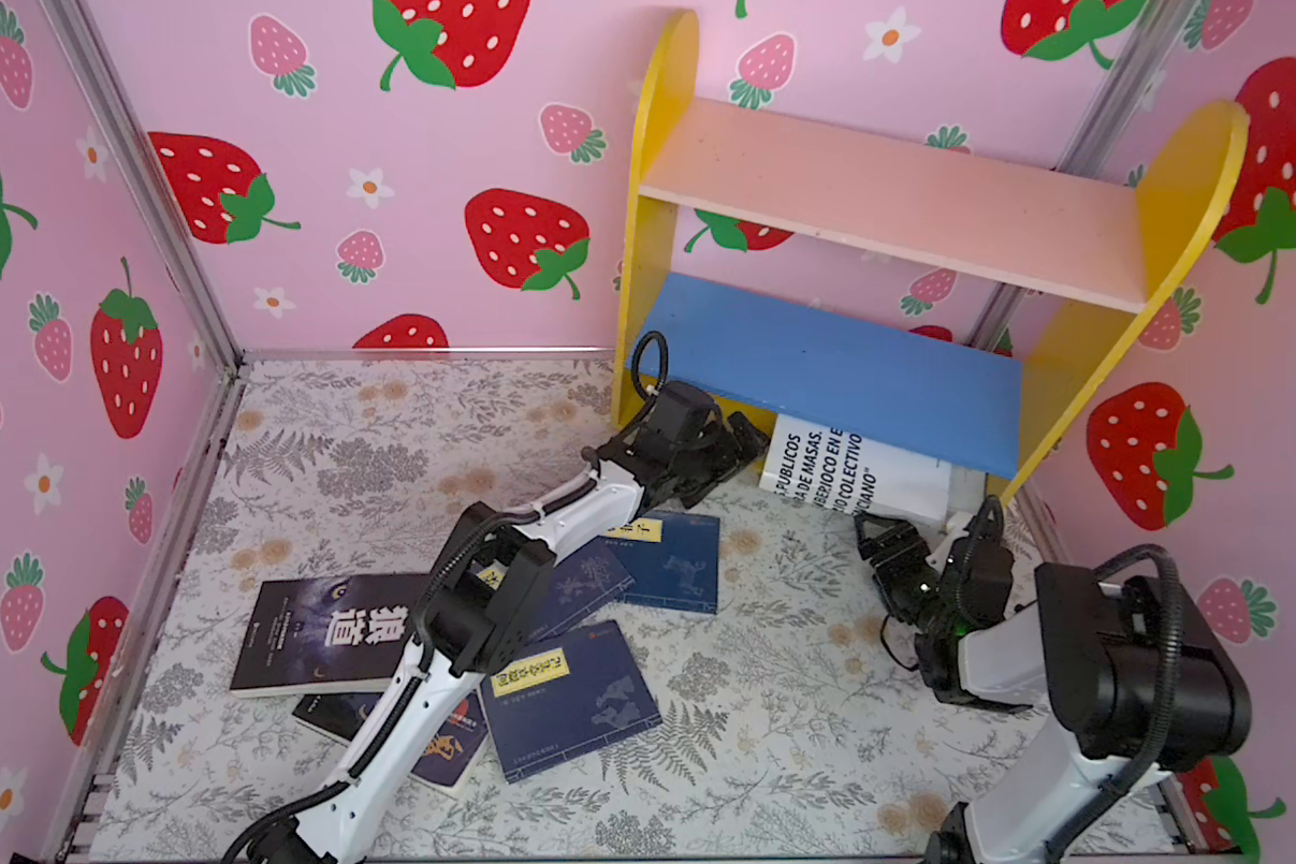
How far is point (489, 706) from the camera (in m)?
0.858
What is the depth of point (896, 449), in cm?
97.5
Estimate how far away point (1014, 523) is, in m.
1.046
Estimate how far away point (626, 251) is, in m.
0.907
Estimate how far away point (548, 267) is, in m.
1.161
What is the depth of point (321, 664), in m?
0.889
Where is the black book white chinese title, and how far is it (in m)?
(306, 636), 0.916 m
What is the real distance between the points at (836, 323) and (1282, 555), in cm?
69.1
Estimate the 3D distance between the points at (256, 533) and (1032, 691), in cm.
89.3
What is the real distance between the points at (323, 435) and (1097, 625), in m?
0.946
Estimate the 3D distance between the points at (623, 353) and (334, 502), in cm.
44.0
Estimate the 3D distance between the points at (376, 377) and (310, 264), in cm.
19.2
